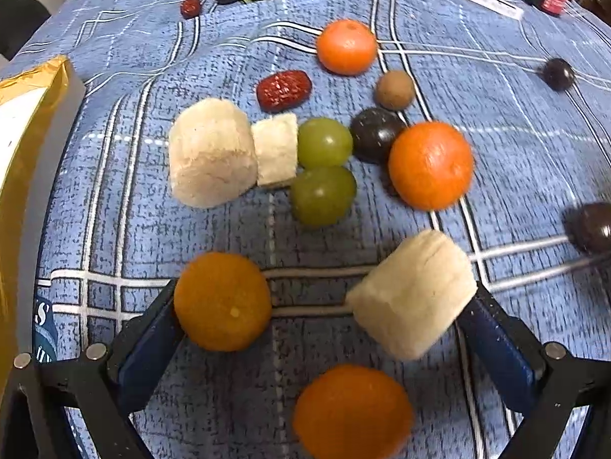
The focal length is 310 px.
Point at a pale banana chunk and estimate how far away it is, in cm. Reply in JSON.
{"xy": [411, 300], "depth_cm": 8.5}
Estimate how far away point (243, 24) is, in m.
0.21
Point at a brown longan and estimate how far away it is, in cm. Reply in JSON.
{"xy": [395, 90], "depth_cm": 14.9}
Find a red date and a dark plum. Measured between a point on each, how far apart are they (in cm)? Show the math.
Red date: at (284, 88), depth: about 15.1 cm
Dark plum: at (375, 132), depth: about 13.1 cm
Difference across the image: about 5.0 cm
Depth difference = 15.1 - 13.1 = 2.0 cm
Straight-line distance = sqrt(difference across the image^2 + depth difference^2) = sqrt(5.0^2 + 2.0^2) = 5.4 cm
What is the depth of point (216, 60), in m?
0.16
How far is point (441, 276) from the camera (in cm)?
8.6
